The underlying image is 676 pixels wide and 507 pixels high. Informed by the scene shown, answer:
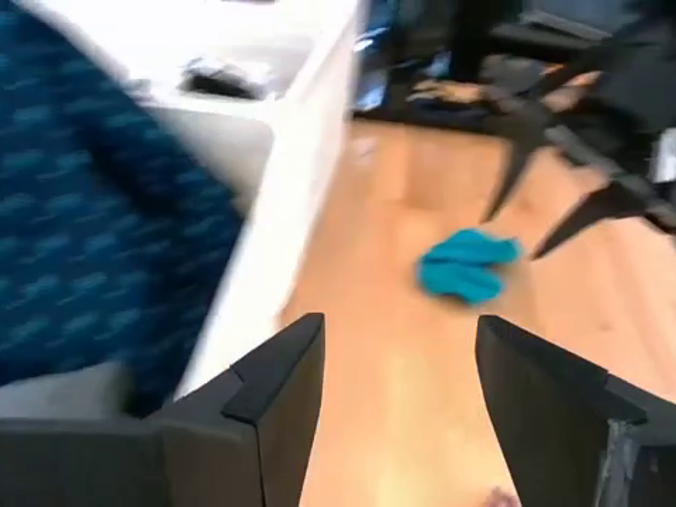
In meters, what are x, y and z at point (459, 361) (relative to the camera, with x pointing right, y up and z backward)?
(0.105, -0.093, -0.391)

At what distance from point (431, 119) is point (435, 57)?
0.091m

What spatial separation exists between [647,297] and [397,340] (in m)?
0.299

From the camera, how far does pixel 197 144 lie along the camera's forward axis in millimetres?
311

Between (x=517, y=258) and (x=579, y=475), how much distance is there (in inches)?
19.15

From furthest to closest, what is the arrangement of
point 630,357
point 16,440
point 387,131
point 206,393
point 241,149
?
point 387,131
point 630,357
point 241,149
point 206,393
point 16,440

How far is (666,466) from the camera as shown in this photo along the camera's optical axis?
4.6 centimetres

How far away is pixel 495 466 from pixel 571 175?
18.85 inches

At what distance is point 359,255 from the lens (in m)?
0.491

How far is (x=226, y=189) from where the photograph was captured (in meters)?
0.330

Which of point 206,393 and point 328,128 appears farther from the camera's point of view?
point 328,128

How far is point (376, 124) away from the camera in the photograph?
0.708 meters

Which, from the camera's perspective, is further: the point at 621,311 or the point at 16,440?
the point at 621,311

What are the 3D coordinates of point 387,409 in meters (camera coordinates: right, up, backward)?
(0.039, -0.122, -0.356)

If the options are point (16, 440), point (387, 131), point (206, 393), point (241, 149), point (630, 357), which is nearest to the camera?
point (16, 440)

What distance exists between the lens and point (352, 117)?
716 mm

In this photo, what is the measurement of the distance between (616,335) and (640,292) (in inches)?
3.34

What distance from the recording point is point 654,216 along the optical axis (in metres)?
0.318

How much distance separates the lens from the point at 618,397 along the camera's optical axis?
0.063 m

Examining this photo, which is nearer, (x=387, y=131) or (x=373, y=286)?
(x=373, y=286)

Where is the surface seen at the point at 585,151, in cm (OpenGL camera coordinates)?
(17.7, 7.3, -32.1)

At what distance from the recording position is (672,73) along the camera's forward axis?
285 mm

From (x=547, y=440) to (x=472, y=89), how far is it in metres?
0.765
